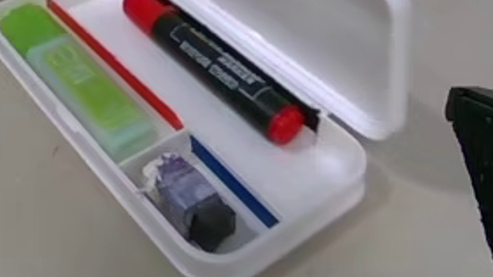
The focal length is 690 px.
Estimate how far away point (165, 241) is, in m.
0.260
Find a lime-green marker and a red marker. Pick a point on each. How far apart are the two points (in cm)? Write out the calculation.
Lime-green marker: pixel (113, 118), depth: about 31.0 cm
Red marker: pixel (218, 65), depth: about 31.8 cm
Offset across the image: about 5.3 cm
Depth offset = 31.8 - 31.0 = 0.8 cm
Distance = sqrt(offset across the image^2 + depth offset^2) = sqrt(5.3^2 + 0.8^2) = 5.4 cm
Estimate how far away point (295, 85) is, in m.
0.292
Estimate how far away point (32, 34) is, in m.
0.355
